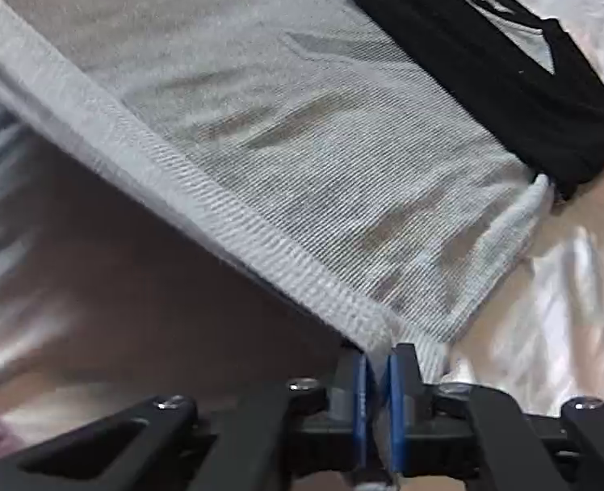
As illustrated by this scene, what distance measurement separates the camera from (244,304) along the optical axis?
27.8 centimetres

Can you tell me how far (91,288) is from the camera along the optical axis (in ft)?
0.859

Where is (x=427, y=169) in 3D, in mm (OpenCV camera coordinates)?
(76, -46, 360)

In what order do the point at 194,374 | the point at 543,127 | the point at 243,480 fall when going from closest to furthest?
the point at 243,480
the point at 194,374
the point at 543,127

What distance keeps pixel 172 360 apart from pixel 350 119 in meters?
0.188

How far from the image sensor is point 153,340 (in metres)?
0.257

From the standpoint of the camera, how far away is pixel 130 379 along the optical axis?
246 millimetres

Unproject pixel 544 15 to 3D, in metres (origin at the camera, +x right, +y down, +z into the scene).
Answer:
(0.234, -0.226, 0.531)

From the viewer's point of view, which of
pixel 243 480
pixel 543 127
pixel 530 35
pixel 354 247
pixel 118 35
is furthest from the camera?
pixel 530 35

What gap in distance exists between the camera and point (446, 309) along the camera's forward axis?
30.7 cm

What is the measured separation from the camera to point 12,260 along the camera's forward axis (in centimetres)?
25.7

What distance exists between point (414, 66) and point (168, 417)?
1.228 ft

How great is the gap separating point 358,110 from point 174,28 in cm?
13.0

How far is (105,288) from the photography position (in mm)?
264

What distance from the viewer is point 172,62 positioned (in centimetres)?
34.7

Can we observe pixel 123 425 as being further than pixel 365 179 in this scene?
No

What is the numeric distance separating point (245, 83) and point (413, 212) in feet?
0.411

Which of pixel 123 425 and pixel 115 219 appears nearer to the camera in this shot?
pixel 123 425

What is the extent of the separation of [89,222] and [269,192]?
3.72 inches

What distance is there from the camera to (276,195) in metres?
0.315

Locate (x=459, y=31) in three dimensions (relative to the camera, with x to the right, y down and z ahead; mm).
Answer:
(120, -167, 440)

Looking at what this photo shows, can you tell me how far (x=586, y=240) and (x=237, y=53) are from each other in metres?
0.256

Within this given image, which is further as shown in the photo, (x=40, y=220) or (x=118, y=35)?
(x=118, y=35)
